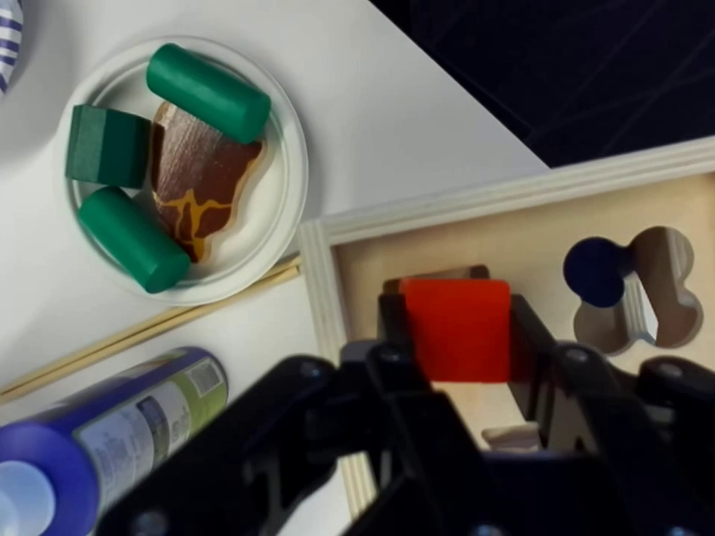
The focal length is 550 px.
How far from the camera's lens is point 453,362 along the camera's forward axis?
159mm

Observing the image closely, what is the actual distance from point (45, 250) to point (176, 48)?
0.499 ft

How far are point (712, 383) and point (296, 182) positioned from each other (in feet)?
0.730

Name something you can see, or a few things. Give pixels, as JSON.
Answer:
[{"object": "lobed cut-out", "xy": [663, 261]}]

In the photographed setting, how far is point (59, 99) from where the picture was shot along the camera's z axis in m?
0.330

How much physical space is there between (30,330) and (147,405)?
152mm

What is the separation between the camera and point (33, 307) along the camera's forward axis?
13.37 inches

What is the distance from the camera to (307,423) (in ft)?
0.367

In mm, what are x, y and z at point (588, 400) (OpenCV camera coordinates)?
(43, 25, 102)

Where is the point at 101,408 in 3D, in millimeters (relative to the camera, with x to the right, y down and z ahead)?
(-104, 57, 220)

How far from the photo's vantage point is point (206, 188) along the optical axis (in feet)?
1.006

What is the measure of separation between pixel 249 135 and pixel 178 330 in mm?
125

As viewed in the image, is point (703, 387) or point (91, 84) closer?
point (703, 387)

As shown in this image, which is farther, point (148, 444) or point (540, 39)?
point (540, 39)

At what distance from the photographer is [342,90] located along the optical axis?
0.309 m

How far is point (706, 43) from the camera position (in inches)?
39.53

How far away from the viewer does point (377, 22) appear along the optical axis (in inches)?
12.01

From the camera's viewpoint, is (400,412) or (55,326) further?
(55,326)
